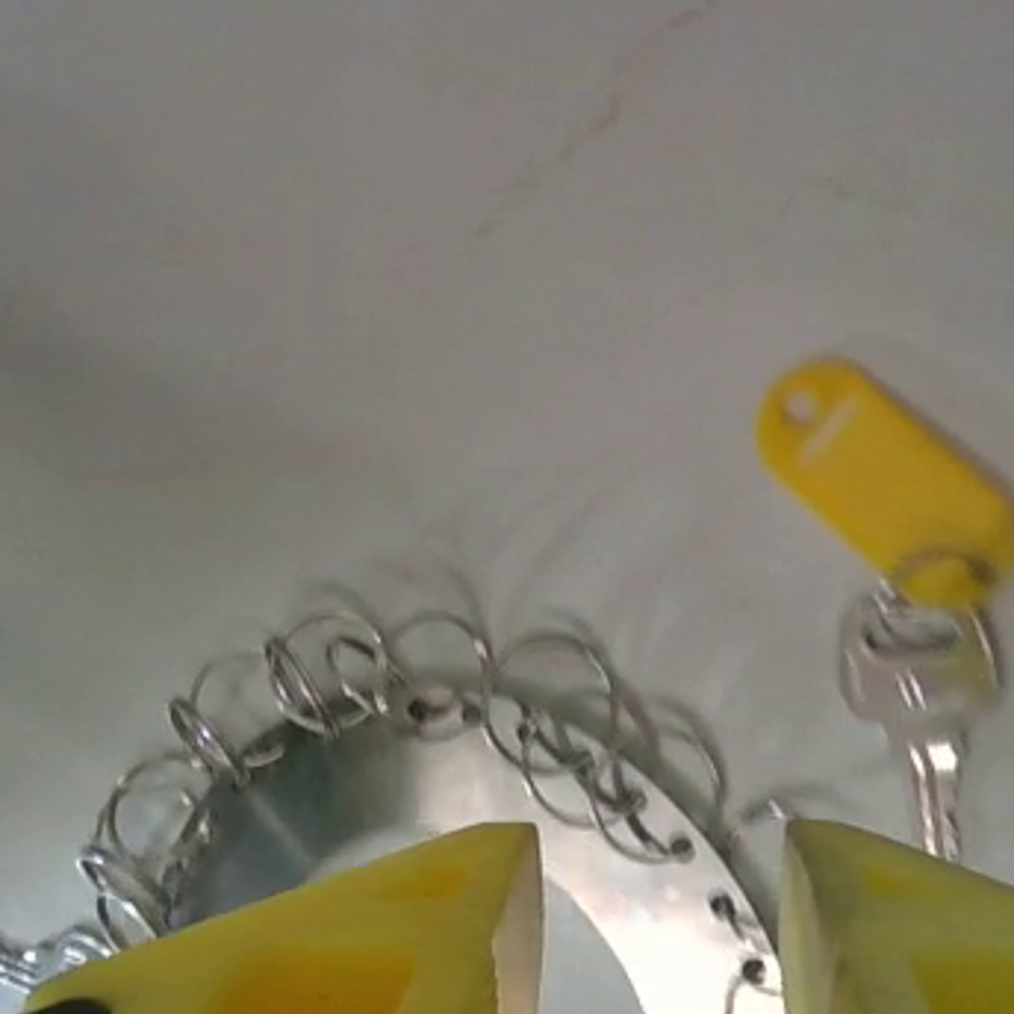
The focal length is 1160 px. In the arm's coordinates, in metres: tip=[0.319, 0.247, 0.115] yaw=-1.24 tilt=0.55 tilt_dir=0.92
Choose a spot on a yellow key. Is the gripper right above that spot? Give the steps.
Yellow key: pixel (891, 481)
Spot straight below the gripper: (859, 663)
Offset right in the picture ≈ 0.005 m
Offset up in the picture ≈ 0.030 m
Picture right, in the arm's axes = (cos(yaw), sin(yaw)) = (cos(-1.24), sin(-1.24)) = (0.325, -0.946)
Picture up, in the arm's axes = (-sin(yaw), cos(yaw)) = (0.946, 0.325)
Move = offset right × picture right + offset up × picture up = 0.005 × (0.325, -0.946) + 0.030 × (0.946, 0.325) = (0.030, 0.005) m
Target = tip + move = (0.319, 0.247) + (0.030, 0.005) = (0.349, 0.252) m
Length of the move = √(0.030² + 0.005²) = 0.030 m
Lined up (within 0.02 m)? 0.030 ≥ 0.02, so no
